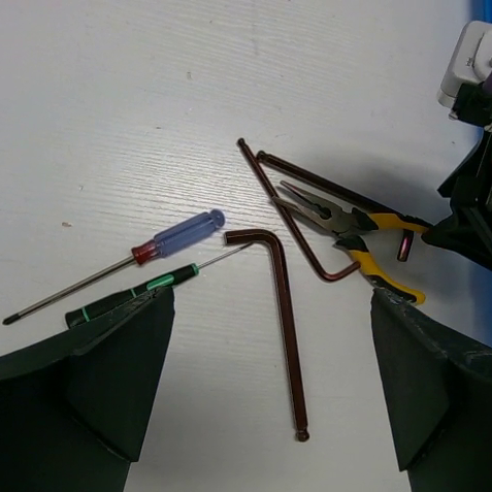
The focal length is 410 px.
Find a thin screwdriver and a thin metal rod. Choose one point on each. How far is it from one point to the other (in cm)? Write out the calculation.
Thin screwdriver: at (197, 227), depth ≈ 31.5 cm
Thin metal rod: at (51, 299), depth ≈ 29.2 cm
Gap in the image plane ≈ 11.6 cm
Depth gap = 31.5 − 29.2 = 2.3 cm
Straight-line distance = √(gap in the image plane² + depth gap²) = √(11.6² + 2.3²) = 11.8 cm
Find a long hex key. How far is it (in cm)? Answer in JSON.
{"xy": [262, 236], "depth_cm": 33.2}
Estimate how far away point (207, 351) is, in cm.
32.0
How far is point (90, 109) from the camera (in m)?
0.310
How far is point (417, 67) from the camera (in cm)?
39.3
